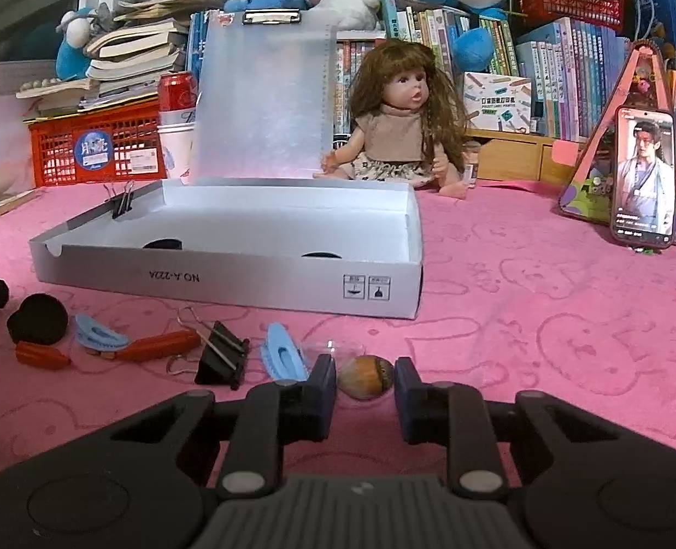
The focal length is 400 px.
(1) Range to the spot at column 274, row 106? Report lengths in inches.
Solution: Approx. 23.5 inches.
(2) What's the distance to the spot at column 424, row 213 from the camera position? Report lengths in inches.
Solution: Approx. 17.9 inches.
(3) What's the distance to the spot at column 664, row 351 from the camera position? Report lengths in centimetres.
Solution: Approx. 18.9 centimetres.
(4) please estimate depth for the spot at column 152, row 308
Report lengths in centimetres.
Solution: Approx. 24.0 centimetres.
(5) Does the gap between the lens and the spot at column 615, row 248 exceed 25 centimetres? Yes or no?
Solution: Yes.
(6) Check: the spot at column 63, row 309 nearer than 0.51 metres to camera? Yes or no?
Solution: Yes.
